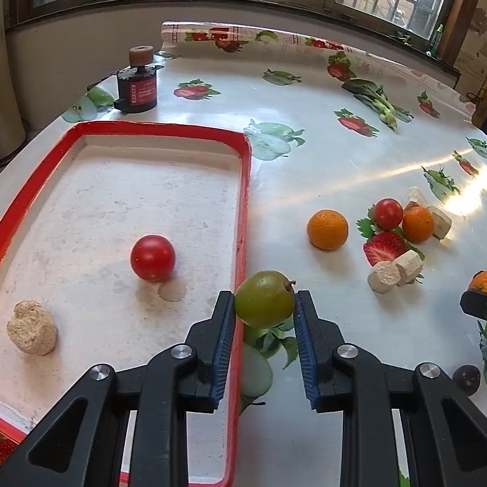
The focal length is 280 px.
If I want to set a napkin beside the red tomato at 154,254 on the side away from the small green fruit at 266,296, which side of the red tomato at 154,254 is that in the image, left or right? Answer: Left
Which way in the image would the small green fruit at 266,296 need to slide to cover the red tomato at 154,254, left or right? Answer: Left
